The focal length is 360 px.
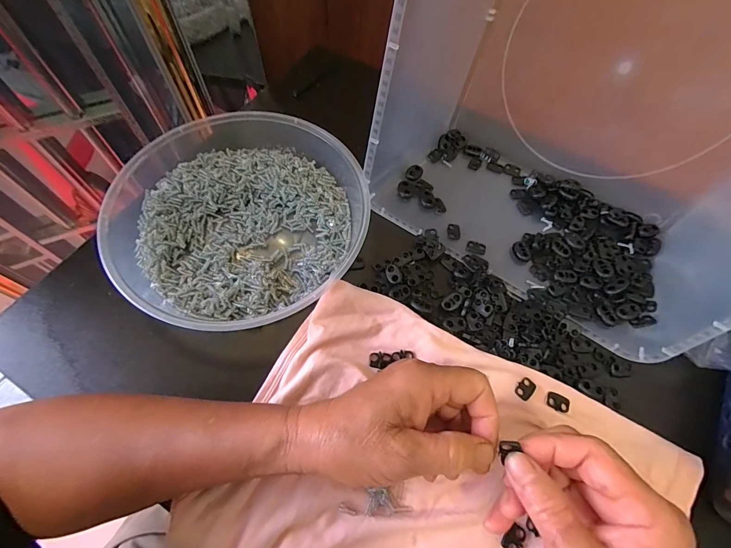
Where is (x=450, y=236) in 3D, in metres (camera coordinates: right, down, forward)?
(0.083, -0.036, 0.345)

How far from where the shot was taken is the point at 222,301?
300mm

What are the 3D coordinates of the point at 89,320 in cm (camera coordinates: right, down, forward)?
(-23.7, 4.0, 30.5)

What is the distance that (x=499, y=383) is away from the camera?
0.284 meters

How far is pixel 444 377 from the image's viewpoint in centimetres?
20.1

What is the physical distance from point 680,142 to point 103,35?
55.6 cm

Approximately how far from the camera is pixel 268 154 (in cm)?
38.0

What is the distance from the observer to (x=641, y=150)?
32.9cm

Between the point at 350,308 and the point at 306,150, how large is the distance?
0.191m

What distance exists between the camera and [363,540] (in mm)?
234

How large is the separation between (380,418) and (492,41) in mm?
351

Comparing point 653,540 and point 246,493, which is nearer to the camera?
point 653,540

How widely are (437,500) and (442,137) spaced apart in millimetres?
353

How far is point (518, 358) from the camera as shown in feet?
0.968

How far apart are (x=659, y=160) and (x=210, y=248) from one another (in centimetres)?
42.1

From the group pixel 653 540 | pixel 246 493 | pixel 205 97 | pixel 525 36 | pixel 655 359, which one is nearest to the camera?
pixel 653 540

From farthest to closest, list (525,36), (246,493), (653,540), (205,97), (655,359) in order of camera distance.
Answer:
(205,97), (525,36), (655,359), (246,493), (653,540)

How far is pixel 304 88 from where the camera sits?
1.558 feet

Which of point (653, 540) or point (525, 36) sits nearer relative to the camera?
point (653, 540)

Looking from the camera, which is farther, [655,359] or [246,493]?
[655,359]

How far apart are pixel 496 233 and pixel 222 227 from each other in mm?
269

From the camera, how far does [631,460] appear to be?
263 mm

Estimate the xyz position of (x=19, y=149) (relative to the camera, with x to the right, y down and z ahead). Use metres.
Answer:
(-0.422, -0.151, 0.433)
